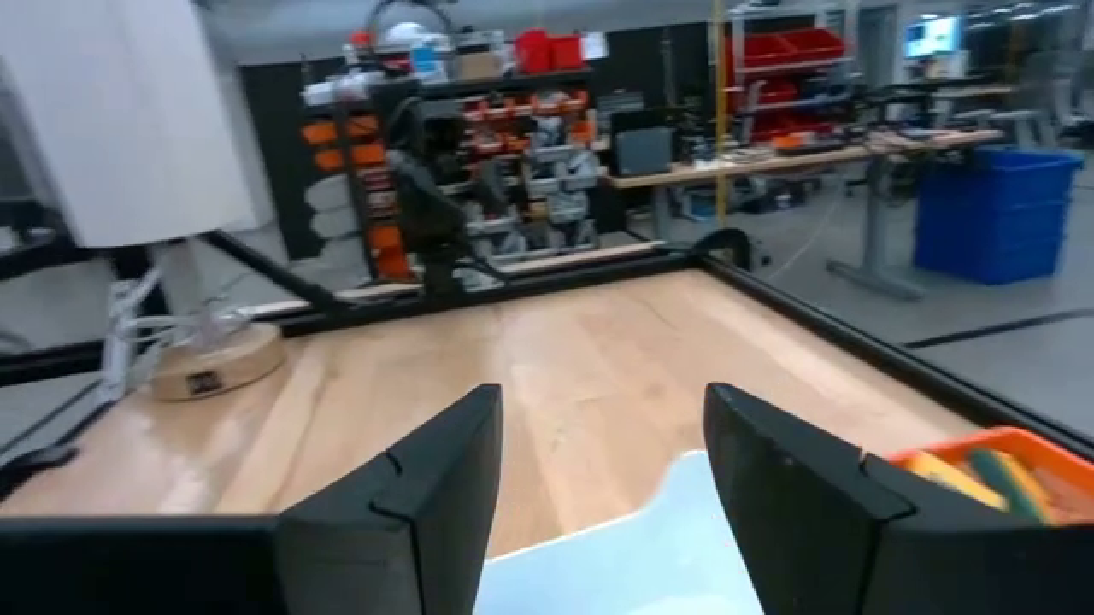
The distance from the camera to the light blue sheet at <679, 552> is 27cm.
